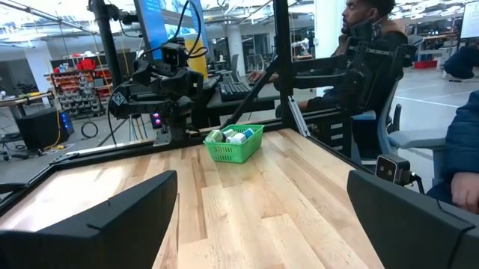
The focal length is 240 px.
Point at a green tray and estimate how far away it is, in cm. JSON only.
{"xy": [227, 152], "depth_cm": 59.3}
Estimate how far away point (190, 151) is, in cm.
71.8
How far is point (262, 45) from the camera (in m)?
4.352
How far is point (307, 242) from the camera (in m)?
0.326
